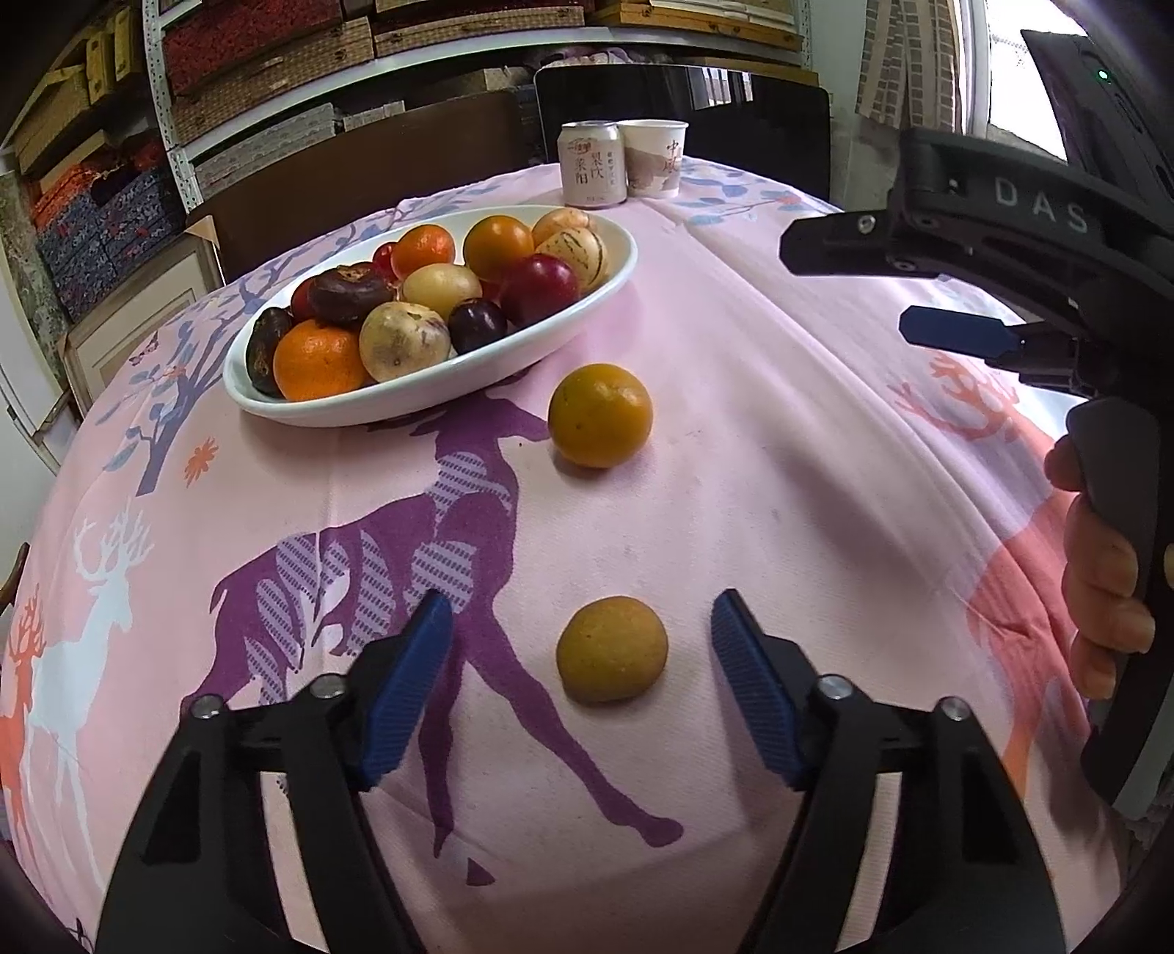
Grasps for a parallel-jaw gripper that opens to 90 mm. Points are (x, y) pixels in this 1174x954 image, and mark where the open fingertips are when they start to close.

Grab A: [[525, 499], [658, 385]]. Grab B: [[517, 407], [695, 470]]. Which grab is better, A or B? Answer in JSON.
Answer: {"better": "A", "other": "blocked"}

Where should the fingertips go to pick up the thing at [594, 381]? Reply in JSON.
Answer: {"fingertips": [[542, 491], [652, 393]]}

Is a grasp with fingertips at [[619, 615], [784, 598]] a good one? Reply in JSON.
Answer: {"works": false, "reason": "finger_hits_object"}

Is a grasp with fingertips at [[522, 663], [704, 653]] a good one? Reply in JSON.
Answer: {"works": true}

